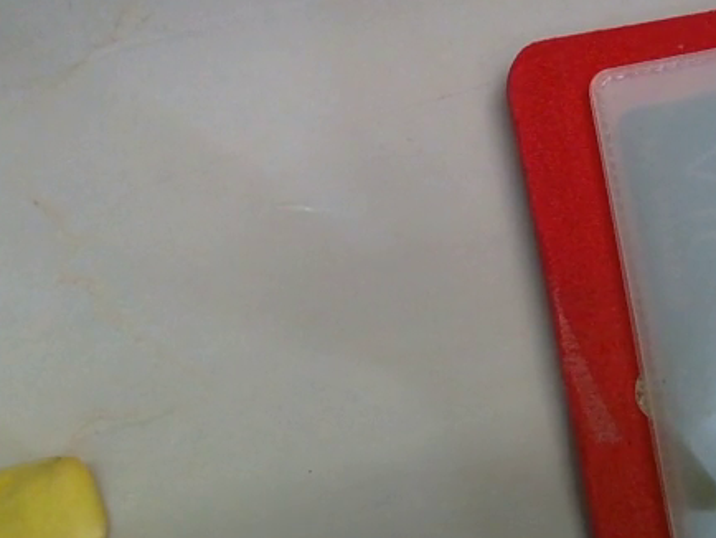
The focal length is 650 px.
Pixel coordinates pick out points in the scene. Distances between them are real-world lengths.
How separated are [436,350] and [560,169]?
33 millimetres

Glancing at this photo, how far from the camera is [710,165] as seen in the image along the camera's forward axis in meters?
0.10

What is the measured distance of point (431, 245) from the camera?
0.10 metres

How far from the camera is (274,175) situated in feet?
0.31

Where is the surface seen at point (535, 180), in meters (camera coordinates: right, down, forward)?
(0.026, -0.013, 0.094)

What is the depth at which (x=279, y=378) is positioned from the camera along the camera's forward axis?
0.316ft

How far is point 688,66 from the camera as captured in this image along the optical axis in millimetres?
95

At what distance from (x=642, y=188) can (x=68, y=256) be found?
8.5cm

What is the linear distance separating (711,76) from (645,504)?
66 millimetres

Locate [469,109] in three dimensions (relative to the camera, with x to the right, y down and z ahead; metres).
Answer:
(0.017, -0.024, 0.095)

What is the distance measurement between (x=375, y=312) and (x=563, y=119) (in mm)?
40

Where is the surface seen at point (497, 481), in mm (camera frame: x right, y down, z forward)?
(21, 32, 98)

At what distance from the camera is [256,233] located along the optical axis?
9.5 centimetres

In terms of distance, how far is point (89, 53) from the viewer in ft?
0.30

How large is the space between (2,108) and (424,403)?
2.91 inches

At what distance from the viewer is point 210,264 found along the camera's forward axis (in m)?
0.10

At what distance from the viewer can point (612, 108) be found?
94 millimetres
